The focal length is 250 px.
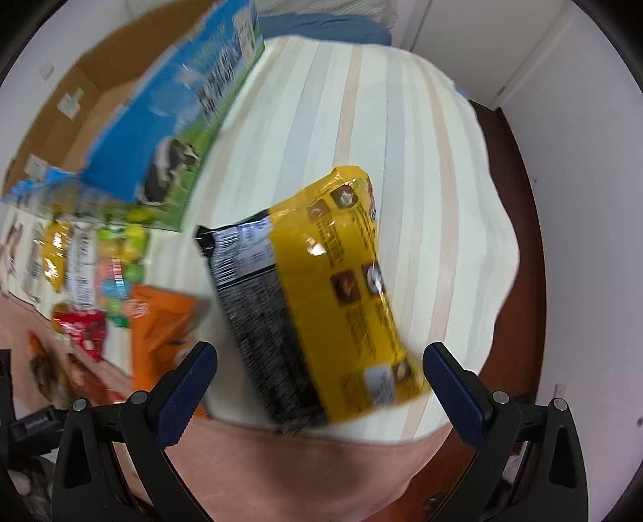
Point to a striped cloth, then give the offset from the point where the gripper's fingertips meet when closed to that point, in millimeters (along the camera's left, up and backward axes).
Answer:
[402, 121], offset (-85, 197, -86)

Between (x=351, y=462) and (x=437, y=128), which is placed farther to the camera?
(x=437, y=128)

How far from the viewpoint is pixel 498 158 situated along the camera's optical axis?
1026mm

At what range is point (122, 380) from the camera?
0.16m

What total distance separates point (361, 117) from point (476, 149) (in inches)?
5.45

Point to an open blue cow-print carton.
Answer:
[169, 121]

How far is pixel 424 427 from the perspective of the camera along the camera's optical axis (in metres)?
0.17

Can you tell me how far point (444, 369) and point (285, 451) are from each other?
0.15m

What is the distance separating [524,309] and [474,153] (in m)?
1.13

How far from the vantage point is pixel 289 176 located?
0.20m

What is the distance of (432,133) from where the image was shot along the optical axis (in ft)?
0.71

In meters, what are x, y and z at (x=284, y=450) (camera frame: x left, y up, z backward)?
(0.030, -0.145, -0.166)

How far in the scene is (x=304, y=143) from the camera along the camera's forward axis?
20.6cm

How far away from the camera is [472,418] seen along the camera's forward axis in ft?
0.21

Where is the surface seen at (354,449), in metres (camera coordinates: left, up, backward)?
(-0.029, -0.147, -0.169)

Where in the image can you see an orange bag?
(161,329)

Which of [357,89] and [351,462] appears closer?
[351,462]

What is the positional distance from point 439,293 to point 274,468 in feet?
0.67

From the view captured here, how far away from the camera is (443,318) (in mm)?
183

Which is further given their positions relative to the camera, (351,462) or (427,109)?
(427,109)
